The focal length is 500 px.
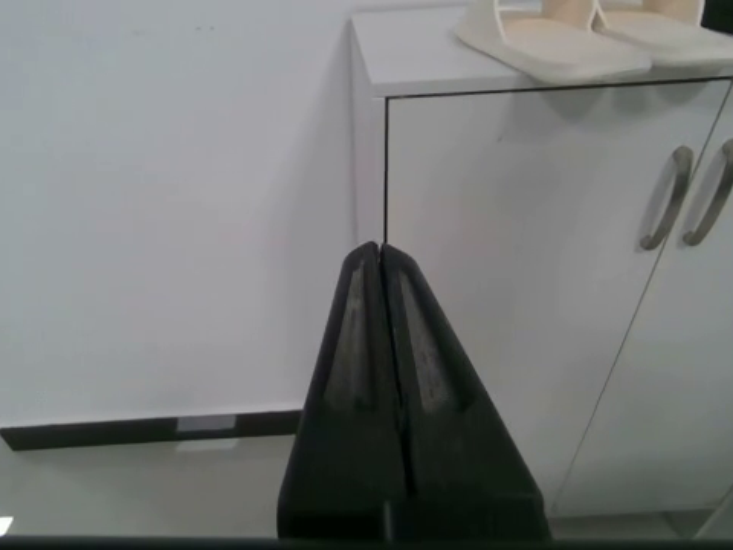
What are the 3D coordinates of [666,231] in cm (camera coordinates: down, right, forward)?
(-2.6, 18.0, 30.8)

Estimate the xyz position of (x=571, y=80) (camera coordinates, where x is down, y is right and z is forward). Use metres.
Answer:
(-0.083, 0.088, 0.218)

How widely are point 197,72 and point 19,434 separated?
60.4cm

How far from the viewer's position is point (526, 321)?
35.6 cm

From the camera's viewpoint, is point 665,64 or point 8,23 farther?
point 8,23

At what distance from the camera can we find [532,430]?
45.3cm

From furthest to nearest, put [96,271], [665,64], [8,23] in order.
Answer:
[96,271]
[8,23]
[665,64]

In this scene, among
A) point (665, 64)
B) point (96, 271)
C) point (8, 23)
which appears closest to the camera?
point (665, 64)

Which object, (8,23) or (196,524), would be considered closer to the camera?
(8,23)

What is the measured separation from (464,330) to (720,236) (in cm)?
16.7

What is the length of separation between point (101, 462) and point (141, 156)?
1.571 feet

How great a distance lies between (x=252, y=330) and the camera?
0.587m

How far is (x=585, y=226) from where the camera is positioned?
303mm

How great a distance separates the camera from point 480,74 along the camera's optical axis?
239 millimetres

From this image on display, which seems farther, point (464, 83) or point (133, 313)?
point (133, 313)

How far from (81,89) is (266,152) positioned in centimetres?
15.9

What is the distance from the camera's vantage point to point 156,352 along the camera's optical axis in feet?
1.978

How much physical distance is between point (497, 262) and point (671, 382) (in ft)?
0.723

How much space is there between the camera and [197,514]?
0.633m

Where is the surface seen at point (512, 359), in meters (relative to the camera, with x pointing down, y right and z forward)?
(0.065, 0.111, 0.385)

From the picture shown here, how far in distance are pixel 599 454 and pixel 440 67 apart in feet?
1.345

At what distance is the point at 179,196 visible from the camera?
0.468 meters

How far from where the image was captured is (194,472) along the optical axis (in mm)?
671
